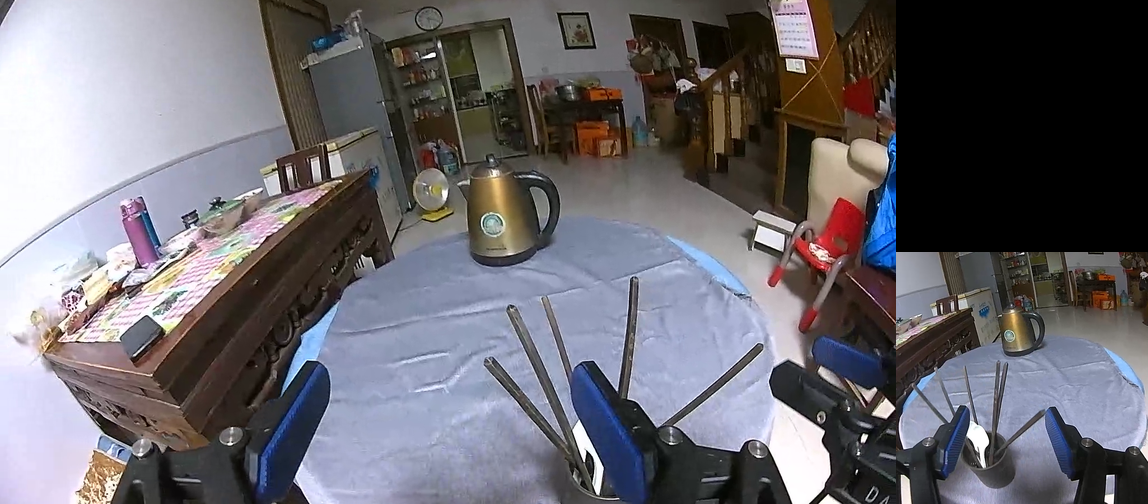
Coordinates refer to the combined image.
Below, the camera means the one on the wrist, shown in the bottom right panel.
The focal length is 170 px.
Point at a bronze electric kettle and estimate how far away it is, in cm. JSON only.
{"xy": [1021, 334], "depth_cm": 71.9}
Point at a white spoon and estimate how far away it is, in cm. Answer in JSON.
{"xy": [978, 436], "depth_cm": 26.9}
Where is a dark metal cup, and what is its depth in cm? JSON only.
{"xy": [994, 469], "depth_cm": 24.0}
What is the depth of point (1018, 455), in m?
0.356
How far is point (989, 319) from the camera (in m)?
2.574
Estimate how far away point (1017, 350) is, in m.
0.734
